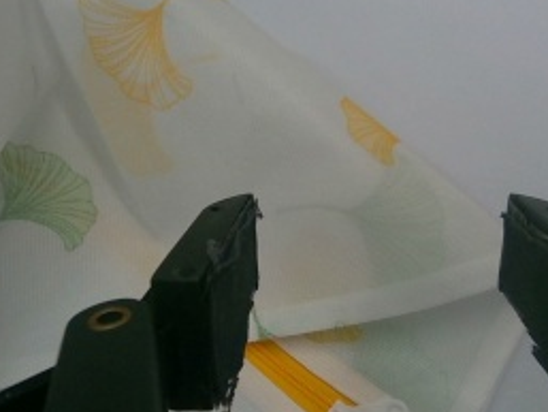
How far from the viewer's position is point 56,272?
0.222 metres

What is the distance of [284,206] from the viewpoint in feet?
0.642

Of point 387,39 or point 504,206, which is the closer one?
point 504,206

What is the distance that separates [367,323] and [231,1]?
0.915ft

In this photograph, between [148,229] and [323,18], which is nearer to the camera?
[148,229]

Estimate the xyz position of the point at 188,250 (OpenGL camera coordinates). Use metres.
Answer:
(-0.014, -0.008, -0.082)

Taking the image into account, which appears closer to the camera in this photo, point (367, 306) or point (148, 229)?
point (367, 306)

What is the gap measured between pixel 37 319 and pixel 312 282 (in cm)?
11.8

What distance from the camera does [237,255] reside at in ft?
0.289

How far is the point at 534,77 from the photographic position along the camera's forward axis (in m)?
0.230

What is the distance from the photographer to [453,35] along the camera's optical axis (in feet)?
0.883

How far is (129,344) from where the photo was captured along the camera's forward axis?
0.066m

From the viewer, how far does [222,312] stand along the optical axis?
0.259 ft

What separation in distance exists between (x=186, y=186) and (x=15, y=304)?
0.088 meters

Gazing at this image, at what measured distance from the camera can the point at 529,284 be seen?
8.3 centimetres

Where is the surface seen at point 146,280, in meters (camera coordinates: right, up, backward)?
(-0.053, -0.032, -0.207)

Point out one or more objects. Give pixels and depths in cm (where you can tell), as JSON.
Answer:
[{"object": "orange zipper", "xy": [299, 378], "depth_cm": 16.4}, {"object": "cloth", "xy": [210, 161]}]

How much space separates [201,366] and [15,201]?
204 millimetres
